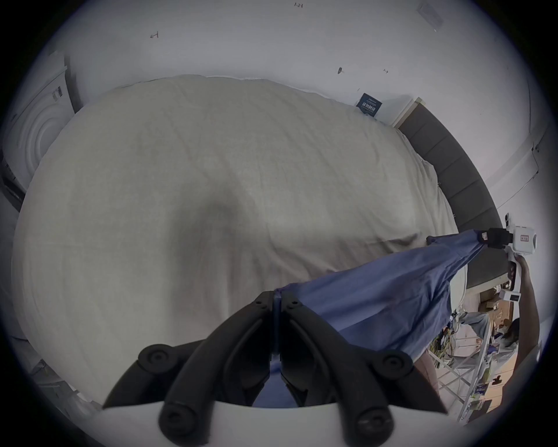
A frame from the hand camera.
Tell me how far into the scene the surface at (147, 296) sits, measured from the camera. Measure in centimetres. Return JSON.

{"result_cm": 17.4}

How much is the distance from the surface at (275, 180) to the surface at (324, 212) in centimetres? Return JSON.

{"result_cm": 11.6}

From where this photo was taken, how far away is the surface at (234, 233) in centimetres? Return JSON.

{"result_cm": 25.4}

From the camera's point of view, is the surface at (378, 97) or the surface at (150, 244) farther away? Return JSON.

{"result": "surface at (378, 97)"}

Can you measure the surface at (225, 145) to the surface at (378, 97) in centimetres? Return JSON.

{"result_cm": 109.0}

